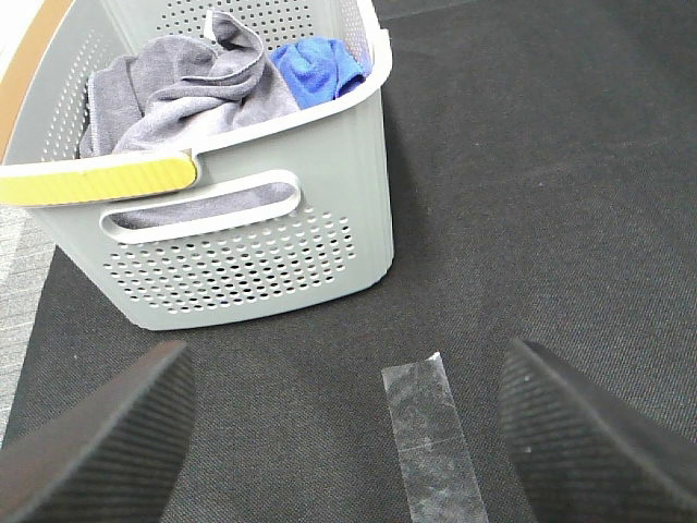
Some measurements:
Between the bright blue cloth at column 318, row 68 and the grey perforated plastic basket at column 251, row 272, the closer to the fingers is the grey perforated plastic basket.
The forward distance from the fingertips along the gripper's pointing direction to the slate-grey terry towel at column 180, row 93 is 39.8 cm.
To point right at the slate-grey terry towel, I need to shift 14.3 cm to the left and 2.2 cm up.
